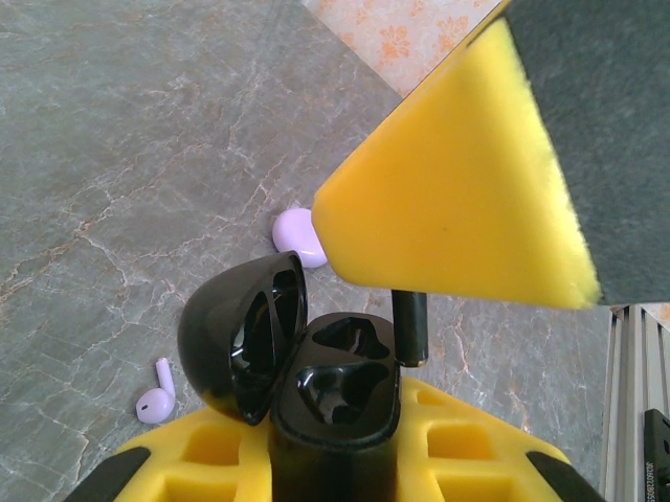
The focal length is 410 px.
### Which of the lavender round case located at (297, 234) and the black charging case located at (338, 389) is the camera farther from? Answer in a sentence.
Between the black charging case located at (338, 389) and the lavender round case located at (297, 234), the one that lies farther from the camera is the lavender round case.

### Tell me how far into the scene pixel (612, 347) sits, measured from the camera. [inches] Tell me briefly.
Along the camera's viewing axis, pixel (612, 347) is 20.4in out.

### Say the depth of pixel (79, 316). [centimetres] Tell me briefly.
The range from the camera to pixel (79, 316) is 20.8cm.

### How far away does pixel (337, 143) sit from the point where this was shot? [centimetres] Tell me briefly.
The distance from the camera to pixel (337, 143) is 43.7cm.

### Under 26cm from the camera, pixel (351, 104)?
no

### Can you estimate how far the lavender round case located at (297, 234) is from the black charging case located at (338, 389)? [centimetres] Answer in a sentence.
A string stretched from the black charging case located at (338, 389) to the lavender round case located at (297, 234) would measure 22.7cm.

